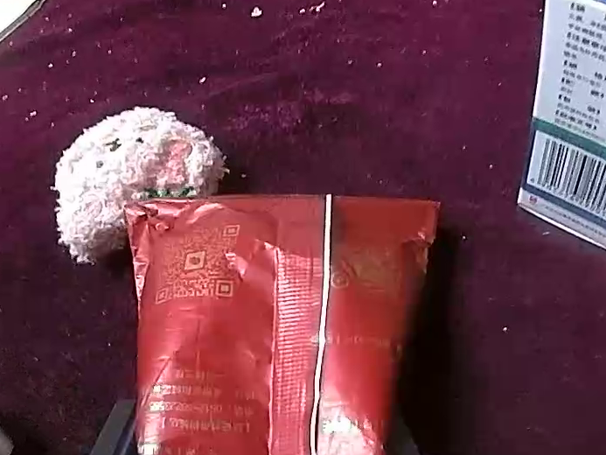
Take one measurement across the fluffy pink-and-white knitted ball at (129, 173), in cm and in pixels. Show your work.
True span ≈ 5.8 cm
Edge pixels: (55, 218), (202, 129)
Apparent span = √((202 − 55)² + (218 − 129)²) = 172 px
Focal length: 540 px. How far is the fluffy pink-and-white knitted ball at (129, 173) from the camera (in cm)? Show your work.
Depth = focal length × true span ÷ apparent span = 540 × 5.8 ÷ 172 = 18.2 cm
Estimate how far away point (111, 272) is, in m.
0.183
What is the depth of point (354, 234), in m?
0.113
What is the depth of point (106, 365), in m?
0.161
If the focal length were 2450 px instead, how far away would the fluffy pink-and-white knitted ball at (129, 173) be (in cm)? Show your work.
Depth = focal length × true span ÷ apparent span = 2450 × 5.8 ÷ 172 = 82.6 cm
